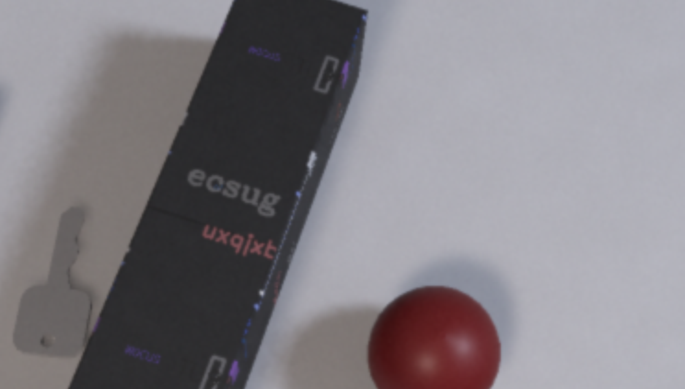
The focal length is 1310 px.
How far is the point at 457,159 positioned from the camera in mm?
437

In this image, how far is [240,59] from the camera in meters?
0.392

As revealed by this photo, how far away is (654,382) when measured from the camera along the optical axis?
1.352 feet

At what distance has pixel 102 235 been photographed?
1.382 feet

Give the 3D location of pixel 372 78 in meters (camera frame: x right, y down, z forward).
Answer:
(0.010, -0.039, 0.446)

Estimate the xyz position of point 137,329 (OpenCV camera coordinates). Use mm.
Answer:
(-55, 36, 362)

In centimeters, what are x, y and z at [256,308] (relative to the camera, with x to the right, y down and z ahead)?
(-2.3, 3.1, 36.6)

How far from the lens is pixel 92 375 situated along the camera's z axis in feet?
1.170

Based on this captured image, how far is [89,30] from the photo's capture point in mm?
447

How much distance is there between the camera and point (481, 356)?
1.235 feet

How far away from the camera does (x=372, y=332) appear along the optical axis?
15.28 inches

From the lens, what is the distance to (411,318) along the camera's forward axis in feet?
1.238
